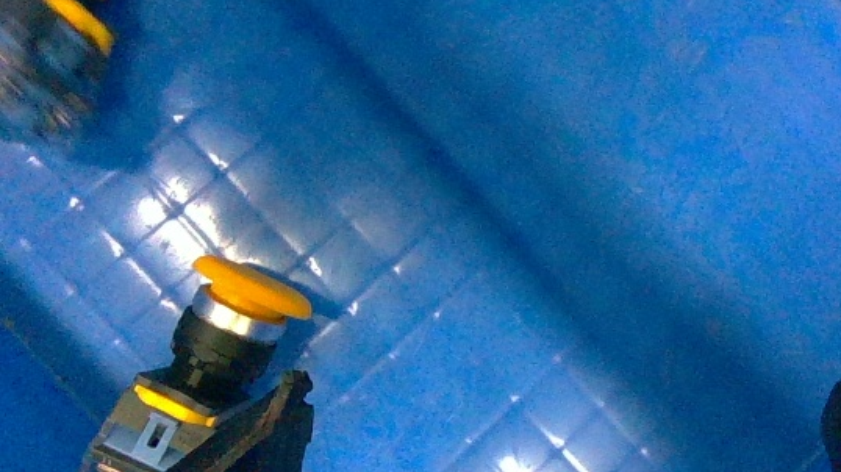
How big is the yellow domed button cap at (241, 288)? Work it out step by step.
Real span ≈ 3.6 cm
Edges: (193, 264), (304, 319)
Span in the image = √((304 − 193)² + (319 − 264)²) = 124 px
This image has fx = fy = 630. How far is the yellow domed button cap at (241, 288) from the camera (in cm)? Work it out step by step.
Depth = focal length × real span / span in the image = 630 × 3.6 / 124 = 18.3 cm
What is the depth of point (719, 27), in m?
0.227
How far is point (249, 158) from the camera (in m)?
0.217
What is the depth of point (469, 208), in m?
0.222
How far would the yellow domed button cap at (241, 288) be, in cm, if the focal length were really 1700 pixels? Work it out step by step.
Depth = focal length × real span / span in the image = 1700 × 3.6 / 124 = 49.4 cm
